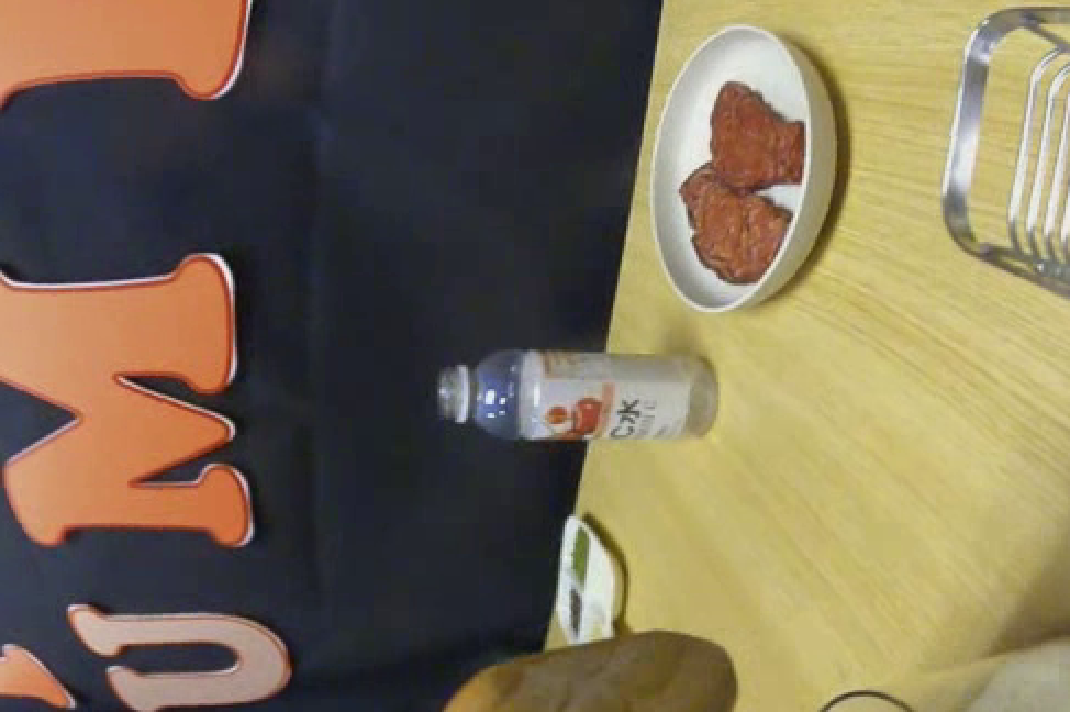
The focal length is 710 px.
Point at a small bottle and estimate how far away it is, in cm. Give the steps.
Location: (567, 396)
Edge pixels: (438, 395), (715, 395)
Span in pixels = 715 − 438 = 277 px
Physical span ≈ 18.4 cm
Distance = focal length × physical span ÷ span in pixels = 710 × 18.4 ÷ 277 = 47.2 cm
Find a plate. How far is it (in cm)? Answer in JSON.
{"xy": [752, 56], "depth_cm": 36.5}
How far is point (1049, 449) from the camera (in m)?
0.209
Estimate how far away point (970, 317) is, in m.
0.250
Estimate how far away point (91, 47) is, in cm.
47.2
